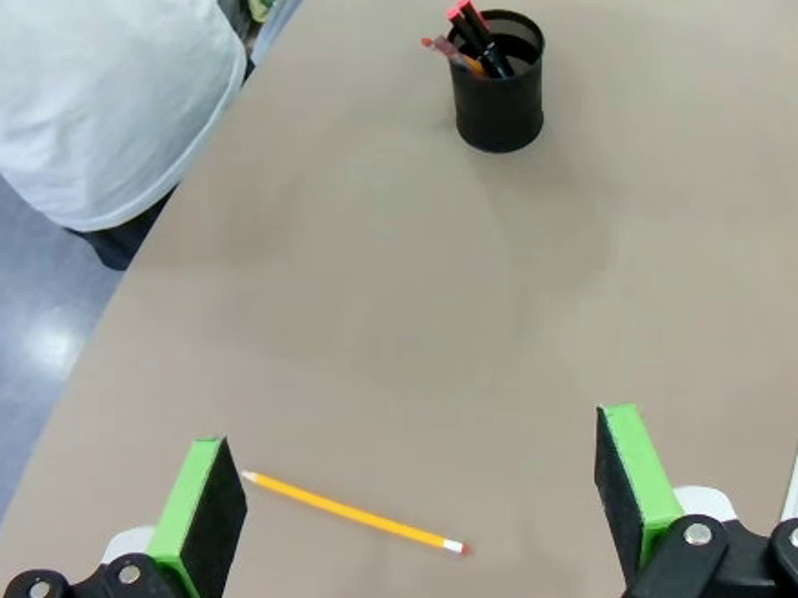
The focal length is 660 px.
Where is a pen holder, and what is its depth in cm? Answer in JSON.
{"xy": [498, 109], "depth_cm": 54.1}
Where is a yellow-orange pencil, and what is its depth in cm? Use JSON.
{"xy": [260, 478], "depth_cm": 48.3}
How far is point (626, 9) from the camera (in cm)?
65.3
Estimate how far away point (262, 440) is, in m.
0.504
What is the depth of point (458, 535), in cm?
44.8
